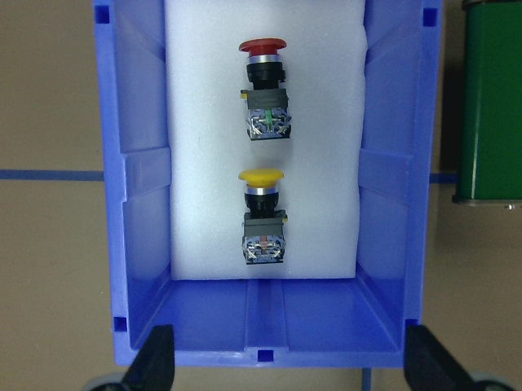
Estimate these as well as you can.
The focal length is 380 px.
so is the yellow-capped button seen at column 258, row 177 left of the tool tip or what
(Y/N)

Y.

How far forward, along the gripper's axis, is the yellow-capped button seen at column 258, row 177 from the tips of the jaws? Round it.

~14 centimetres.

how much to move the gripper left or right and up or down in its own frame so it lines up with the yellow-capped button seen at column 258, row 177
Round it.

Left 2 centimetres and up 6 centimetres.

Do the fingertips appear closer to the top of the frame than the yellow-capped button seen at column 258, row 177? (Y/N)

N.

